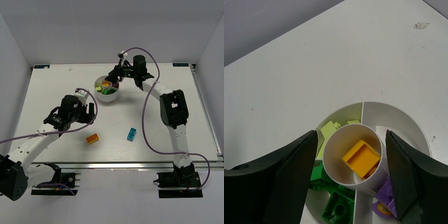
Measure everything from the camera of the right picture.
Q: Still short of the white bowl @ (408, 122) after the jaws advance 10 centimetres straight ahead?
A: No
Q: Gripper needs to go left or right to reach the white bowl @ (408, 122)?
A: Right
